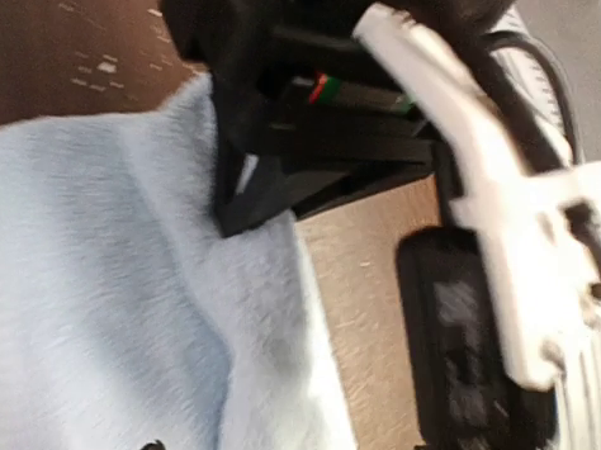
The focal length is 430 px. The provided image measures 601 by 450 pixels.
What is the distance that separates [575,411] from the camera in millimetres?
252

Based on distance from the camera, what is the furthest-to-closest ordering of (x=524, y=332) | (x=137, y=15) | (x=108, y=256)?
(x=137, y=15), (x=108, y=256), (x=524, y=332)

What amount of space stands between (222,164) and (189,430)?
10.7 centimetres

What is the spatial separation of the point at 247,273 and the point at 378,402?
0.329ft

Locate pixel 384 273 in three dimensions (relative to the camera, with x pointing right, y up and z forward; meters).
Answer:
(0.044, -0.025, 0.217)

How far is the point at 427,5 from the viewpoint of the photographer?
7.3cm

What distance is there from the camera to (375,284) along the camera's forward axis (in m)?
0.21

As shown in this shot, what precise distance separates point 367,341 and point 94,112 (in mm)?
173

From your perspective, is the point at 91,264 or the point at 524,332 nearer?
the point at 524,332

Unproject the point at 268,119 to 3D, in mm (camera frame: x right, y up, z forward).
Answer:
(-6, 20, 80)

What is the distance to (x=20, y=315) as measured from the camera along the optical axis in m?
0.14

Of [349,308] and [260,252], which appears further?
[349,308]

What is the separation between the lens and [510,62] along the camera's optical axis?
30.7 centimetres

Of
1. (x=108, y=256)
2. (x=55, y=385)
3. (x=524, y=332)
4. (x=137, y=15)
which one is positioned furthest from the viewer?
(x=137, y=15)

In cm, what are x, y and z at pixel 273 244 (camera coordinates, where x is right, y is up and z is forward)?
(-1.0, -0.7, 15.5)

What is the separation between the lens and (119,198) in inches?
6.53

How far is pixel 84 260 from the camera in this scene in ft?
0.51

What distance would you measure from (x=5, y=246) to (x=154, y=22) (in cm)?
13.9

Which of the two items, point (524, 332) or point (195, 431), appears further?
point (195, 431)

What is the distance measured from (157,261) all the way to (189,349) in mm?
38

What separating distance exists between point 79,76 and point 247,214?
0.12m

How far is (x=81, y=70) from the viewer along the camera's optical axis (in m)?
0.18

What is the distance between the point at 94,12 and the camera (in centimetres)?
19.3
